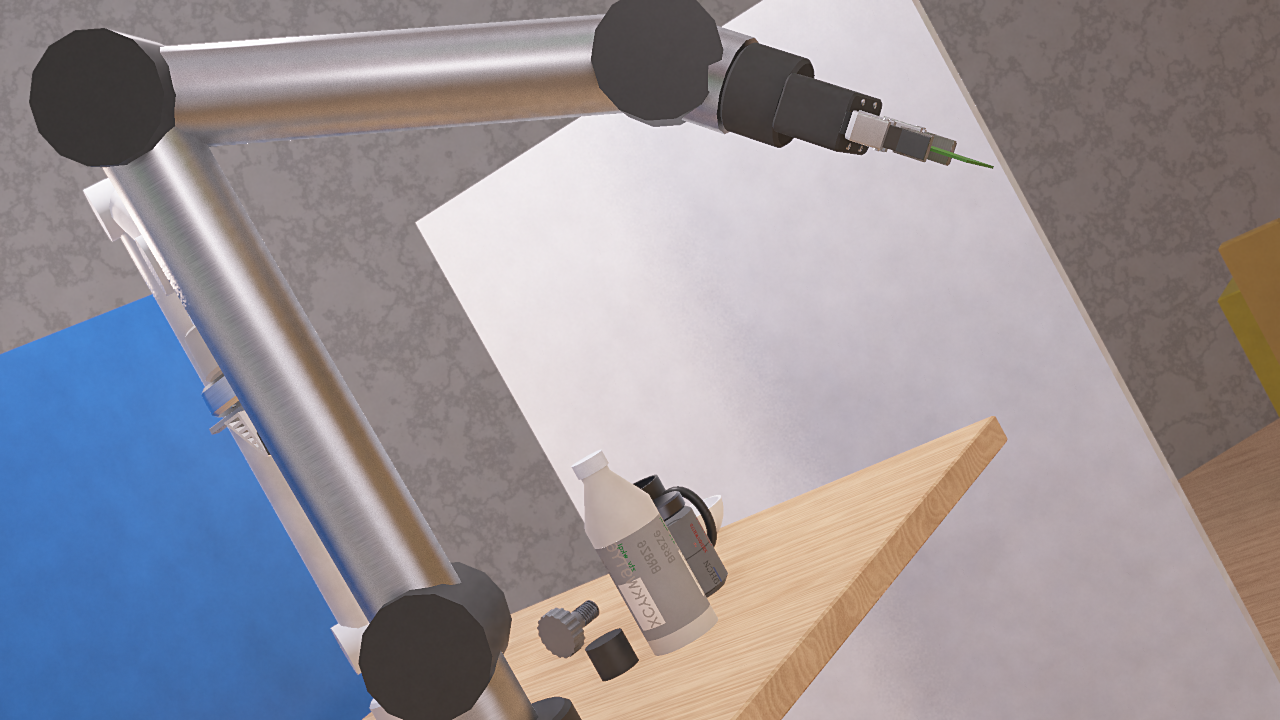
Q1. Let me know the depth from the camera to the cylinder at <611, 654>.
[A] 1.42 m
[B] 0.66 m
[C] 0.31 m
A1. A

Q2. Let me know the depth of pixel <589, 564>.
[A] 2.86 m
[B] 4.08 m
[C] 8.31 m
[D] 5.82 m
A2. B

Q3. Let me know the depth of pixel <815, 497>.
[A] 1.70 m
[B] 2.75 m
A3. A

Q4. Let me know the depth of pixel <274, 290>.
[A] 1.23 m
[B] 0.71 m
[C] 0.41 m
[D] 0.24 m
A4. A

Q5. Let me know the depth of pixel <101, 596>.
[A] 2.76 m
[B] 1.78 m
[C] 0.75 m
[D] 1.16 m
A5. B

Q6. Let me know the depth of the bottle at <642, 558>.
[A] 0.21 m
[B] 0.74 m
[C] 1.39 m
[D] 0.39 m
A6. C

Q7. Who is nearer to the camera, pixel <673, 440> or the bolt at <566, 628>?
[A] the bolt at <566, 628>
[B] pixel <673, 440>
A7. A

